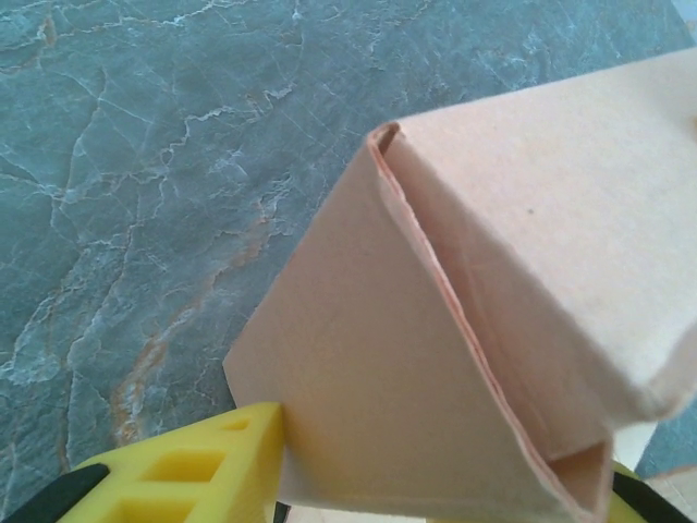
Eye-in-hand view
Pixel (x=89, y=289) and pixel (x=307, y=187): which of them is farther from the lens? pixel (x=307, y=187)
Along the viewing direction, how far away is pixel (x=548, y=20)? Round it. 31 centimetres
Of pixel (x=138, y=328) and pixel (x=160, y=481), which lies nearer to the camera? pixel (x=160, y=481)
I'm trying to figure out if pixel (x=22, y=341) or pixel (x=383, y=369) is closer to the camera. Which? pixel (x=383, y=369)
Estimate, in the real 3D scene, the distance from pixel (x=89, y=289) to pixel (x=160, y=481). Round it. 7 centimetres
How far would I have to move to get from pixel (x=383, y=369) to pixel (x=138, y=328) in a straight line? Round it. 9 centimetres
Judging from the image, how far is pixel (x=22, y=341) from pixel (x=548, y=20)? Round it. 36 centimetres
